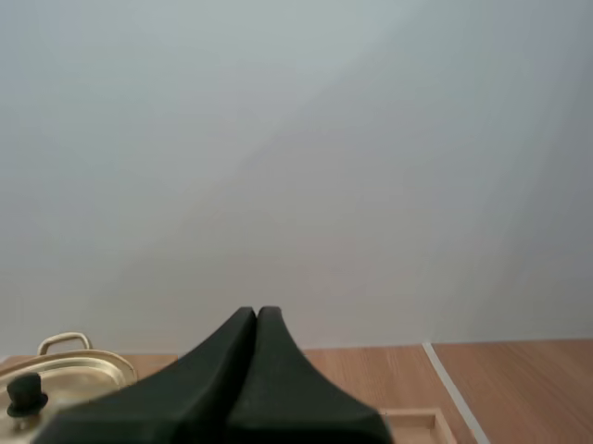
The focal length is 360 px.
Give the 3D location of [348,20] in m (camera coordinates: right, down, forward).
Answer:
(0.057, -0.234, 0.406)

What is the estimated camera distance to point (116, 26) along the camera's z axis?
1.346 ft

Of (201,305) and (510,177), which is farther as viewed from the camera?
(201,305)

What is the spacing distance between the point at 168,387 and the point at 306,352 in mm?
465

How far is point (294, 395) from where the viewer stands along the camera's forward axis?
2.41 inches

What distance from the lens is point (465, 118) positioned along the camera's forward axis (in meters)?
0.43

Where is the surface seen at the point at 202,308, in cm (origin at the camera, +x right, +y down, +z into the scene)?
(-13.4, 11.6, 50.0)

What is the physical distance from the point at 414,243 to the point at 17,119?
0.52 meters

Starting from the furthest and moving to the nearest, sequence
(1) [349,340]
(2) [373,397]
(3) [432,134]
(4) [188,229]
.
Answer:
(1) [349,340] > (4) [188,229] > (3) [432,134] > (2) [373,397]

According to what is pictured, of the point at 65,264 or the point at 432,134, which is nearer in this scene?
the point at 432,134

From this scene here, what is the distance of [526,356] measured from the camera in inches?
18.16

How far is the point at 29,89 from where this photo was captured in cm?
43.0

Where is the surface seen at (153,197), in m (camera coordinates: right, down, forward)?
(-0.187, -0.036, 0.461)

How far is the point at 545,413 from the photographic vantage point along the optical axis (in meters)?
0.37

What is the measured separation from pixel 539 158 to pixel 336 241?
271 millimetres

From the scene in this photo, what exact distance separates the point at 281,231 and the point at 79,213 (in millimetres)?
268

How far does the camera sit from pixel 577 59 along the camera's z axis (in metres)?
0.41

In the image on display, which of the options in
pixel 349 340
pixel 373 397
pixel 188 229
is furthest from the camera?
pixel 349 340

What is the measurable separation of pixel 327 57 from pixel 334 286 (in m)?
0.29

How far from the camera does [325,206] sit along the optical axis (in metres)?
0.46

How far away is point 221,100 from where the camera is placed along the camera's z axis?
42.9 cm

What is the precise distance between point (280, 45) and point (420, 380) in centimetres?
42.9
